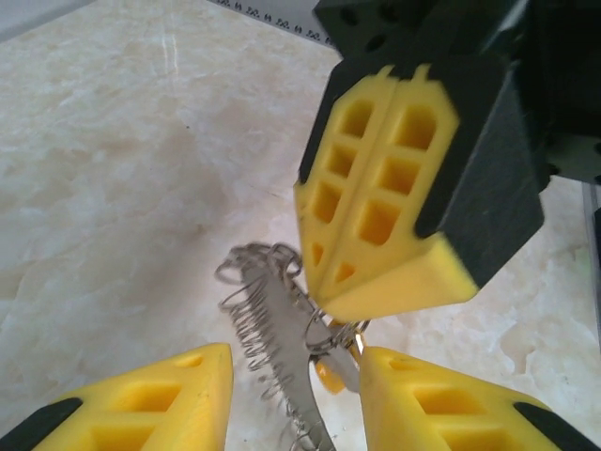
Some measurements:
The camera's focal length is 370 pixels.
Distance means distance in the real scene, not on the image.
Give me the direct distance from the point at (x=555, y=215) to the point at (x=490, y=295).

16.0 cm

What's the depth to the point at (x=150, y=263)?

29.8 cm

Checking: how far is the point at (x=453, y=85) from my camera right now?

7.8 cm

Of the point at (x=401, y=259) and the point at (x=228, y=249), which one is farther from the camera?

the point at (x=228, y=249)

Check the photo: how much farther is the point at (x=490, y=295) than the point at (x=152, y=369)?

25.7 cm

Between the point at (x=453, y=85) and the point at (x=152, y=369), what's the distance?

8.7 cm

What's the distance from my viewpoint to the point at (x=555, y=215)?

41.2 cm

